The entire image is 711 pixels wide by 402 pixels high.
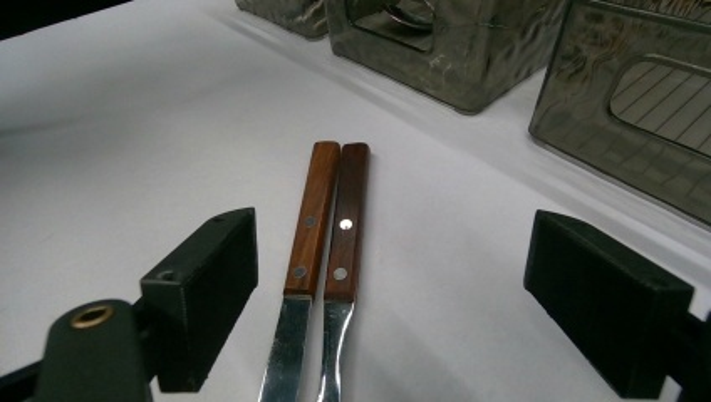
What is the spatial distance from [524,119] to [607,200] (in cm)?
7.2

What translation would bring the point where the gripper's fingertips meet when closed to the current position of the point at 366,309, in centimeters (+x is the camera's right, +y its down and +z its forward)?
(-0.4, 3.9, 4.1)

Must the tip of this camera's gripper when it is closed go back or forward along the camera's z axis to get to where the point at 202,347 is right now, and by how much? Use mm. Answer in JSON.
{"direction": "back", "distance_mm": 43}

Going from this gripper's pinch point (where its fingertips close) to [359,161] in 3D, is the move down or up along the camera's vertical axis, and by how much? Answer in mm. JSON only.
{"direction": "up", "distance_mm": 28}

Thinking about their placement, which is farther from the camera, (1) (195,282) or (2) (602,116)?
(2) (602,116)

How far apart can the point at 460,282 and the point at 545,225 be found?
0.072 m

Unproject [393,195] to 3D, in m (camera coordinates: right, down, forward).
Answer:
(0.020, -0.003, 0.194)

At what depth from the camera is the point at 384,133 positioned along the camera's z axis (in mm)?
230

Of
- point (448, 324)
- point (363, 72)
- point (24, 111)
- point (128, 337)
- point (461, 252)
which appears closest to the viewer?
point (128, 337)

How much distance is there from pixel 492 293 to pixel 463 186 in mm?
62

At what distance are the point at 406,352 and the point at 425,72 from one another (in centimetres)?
17.6

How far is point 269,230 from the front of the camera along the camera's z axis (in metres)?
0.187

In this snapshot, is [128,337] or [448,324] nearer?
[128,337]

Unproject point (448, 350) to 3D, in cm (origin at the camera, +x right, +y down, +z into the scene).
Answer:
(3.5, 5.7, 13.7)

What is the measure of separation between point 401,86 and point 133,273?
205 millimetres

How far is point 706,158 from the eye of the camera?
0.146 metres

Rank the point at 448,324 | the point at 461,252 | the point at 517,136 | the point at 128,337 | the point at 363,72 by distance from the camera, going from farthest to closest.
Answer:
the point at 363,72 > the point at 517,136 > the point at 461,252 > the point at 448,324 > the point at 128,337

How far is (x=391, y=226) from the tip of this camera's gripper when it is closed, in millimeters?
69

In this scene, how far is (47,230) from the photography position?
0.679 ft

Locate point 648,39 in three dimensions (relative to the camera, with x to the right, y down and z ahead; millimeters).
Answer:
(114, -63, 141)

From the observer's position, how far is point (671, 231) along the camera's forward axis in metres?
0.162

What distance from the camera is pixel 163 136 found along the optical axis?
0.844 ft

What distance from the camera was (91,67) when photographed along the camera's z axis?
0.352m

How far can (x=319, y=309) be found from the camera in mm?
154

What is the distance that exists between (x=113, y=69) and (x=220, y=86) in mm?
133

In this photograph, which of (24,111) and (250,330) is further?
(24,111)

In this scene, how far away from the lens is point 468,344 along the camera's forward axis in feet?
0.453
